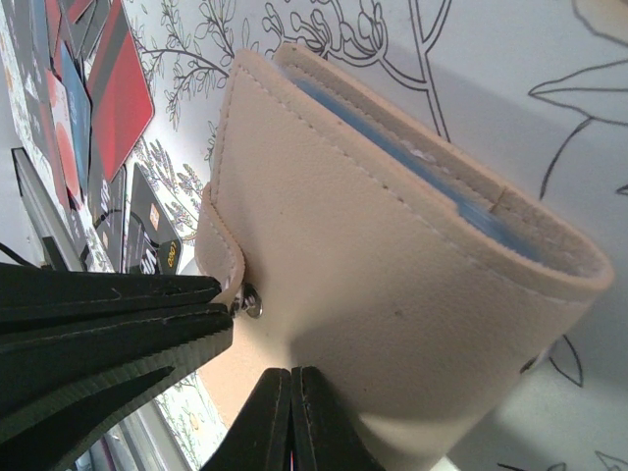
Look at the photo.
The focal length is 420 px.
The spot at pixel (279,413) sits 0.07 m from the camera.
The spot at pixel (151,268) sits 0.20 m from the camera.
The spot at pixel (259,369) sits 0.11 m from the camera.
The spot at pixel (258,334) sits 0.10 m from the camera.
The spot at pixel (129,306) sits 0.08 m from the camera.
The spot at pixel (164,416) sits 0.25 m from the camera.
